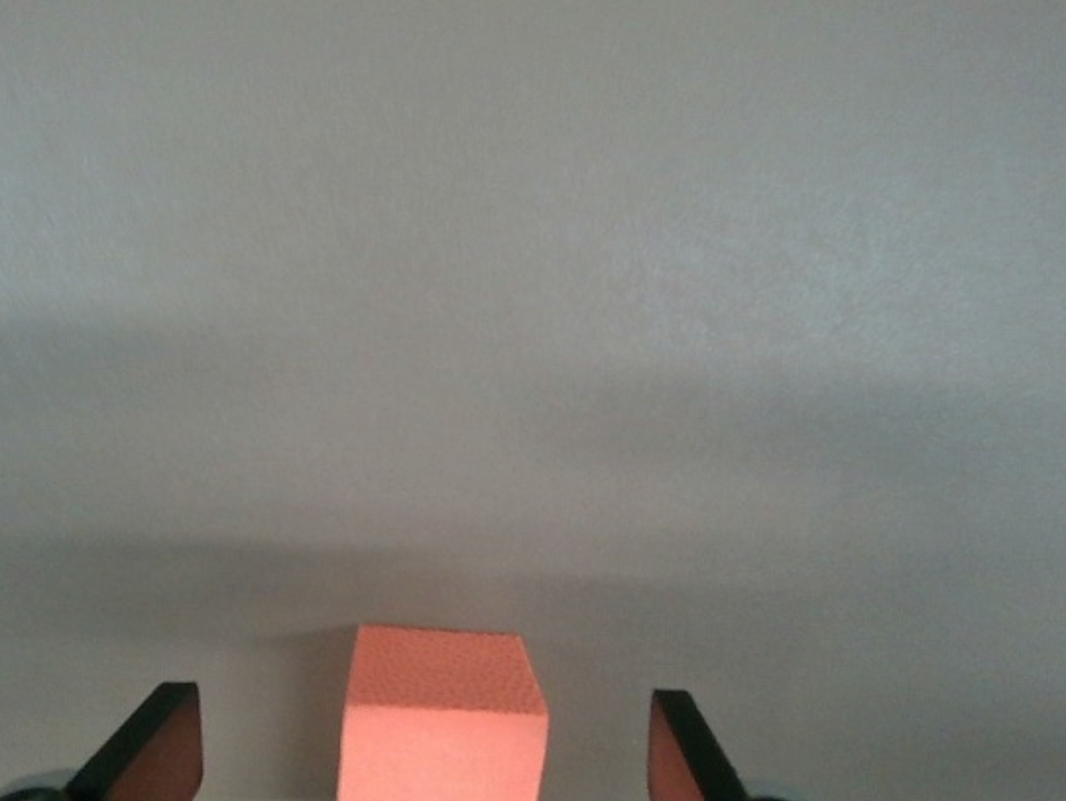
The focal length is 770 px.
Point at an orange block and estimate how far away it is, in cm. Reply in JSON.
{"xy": [439, 788], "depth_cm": 22.4}
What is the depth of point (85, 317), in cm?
24.8
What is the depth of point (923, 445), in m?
0.278
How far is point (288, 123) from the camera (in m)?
0.243
